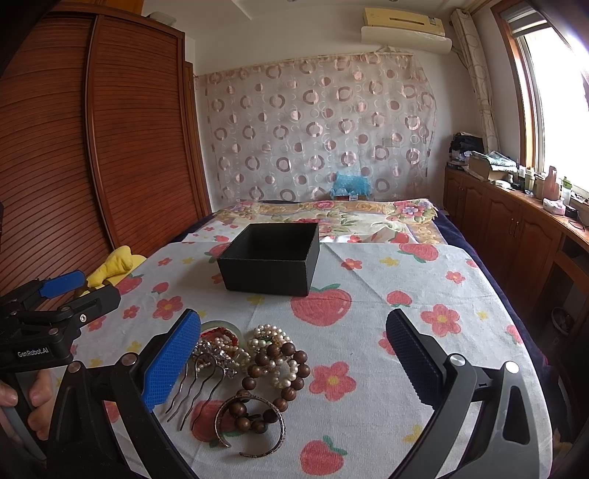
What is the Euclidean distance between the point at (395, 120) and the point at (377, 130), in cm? approx 21.0 centimetres
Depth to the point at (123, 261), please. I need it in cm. Close to 55.8 centimetres.
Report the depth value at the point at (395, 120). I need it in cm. It's roughly 166.7 centimetres from the lens.
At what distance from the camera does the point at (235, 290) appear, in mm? 324 millimetres or so.
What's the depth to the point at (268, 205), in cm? Estimated at 154.8 centimetres.
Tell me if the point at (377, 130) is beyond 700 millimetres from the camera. yes
